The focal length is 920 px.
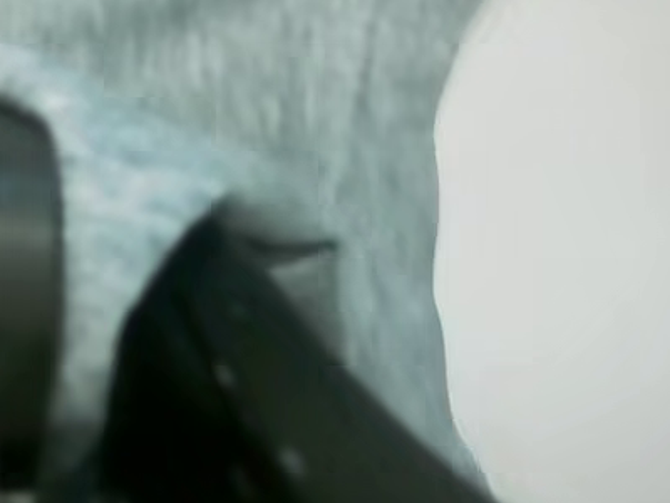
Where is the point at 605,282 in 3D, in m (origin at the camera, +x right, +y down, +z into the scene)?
(0.051, 0.006, 0.199)

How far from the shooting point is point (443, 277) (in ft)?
0.62

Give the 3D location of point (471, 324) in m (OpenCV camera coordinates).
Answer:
(0.025, 0.014, 0.190)

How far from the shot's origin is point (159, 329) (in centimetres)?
8.7

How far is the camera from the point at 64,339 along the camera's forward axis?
0.09m

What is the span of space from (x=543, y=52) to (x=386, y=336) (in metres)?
0.07

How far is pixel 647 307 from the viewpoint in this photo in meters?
0.20

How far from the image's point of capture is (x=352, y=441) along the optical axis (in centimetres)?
7.3

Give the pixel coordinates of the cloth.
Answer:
(106, 166)

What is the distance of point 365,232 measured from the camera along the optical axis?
6.85 inches

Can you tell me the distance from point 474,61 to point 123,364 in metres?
0.12

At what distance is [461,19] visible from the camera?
0.630 feet

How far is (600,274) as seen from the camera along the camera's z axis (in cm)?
19.9

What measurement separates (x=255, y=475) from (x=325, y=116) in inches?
4.32

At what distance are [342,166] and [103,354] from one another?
8.8 cm
